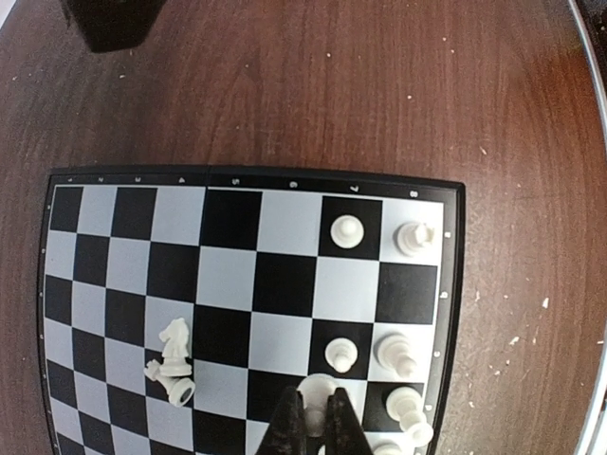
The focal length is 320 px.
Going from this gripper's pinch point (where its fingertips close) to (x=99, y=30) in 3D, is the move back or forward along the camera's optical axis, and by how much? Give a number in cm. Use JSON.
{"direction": "back", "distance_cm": 4.1}

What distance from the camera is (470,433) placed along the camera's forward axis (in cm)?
16.1

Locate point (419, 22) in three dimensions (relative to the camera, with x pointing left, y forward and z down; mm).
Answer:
(-78, 188, -156)

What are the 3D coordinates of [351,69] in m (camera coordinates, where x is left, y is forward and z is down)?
(-0.025, 0.187, -0.108)

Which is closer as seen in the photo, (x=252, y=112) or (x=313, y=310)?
(x=313, y=310)

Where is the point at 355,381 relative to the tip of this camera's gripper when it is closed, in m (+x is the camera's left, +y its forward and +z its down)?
(-0.021, 0.061, 0.023)

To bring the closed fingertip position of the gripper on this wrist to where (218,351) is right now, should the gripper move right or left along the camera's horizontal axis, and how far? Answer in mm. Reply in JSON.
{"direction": "left", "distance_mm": 52}

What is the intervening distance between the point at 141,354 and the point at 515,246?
0.236m

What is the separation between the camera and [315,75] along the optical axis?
0.189 meters

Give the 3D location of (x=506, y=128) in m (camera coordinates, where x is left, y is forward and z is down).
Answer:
(-0.129, 0.178, -0.072)

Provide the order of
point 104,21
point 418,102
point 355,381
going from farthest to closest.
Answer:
point 418,102 → point 355,381 → point 104,21

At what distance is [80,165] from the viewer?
19.6cm

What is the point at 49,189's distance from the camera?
17.8 centimetres

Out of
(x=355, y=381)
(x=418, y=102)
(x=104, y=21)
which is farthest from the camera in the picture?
(x=418, y=102)

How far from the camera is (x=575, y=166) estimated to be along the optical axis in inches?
6.77

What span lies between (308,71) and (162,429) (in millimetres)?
245

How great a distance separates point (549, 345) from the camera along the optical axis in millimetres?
163

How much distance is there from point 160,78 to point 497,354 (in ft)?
0.970

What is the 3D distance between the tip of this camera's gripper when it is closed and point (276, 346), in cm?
6.8

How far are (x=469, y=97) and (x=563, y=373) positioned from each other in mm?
201

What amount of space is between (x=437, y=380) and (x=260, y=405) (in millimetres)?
97

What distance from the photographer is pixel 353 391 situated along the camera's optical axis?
0.504ft

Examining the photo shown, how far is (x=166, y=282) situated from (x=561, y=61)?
0.332 meters

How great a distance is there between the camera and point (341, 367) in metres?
0.149

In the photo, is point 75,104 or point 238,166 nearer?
point 238,166

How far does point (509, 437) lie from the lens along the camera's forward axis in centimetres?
15.9

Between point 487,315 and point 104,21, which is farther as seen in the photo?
point 487,315
